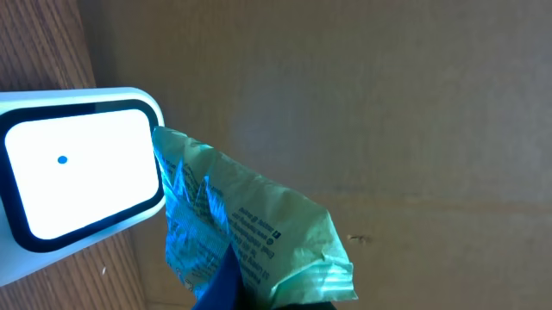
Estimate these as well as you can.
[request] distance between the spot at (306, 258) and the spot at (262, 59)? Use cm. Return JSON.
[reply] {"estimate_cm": 17.9}
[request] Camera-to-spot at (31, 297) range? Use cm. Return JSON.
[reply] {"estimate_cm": 19.1}
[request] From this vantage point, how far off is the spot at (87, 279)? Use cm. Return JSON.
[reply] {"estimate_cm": 23.2}
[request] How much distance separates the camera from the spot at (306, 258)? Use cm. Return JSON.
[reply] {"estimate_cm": 6.7}
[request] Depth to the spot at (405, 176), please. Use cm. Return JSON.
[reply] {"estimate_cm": 21.1}
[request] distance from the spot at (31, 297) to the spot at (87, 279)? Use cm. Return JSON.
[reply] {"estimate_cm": 4.3}
